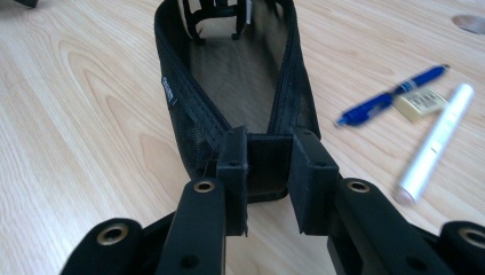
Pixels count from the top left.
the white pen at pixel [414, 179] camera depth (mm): 165
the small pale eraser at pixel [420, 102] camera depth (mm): 205
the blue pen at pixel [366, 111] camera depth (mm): 203
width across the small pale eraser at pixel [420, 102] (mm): 34
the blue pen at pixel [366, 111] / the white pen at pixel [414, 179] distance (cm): 6.3
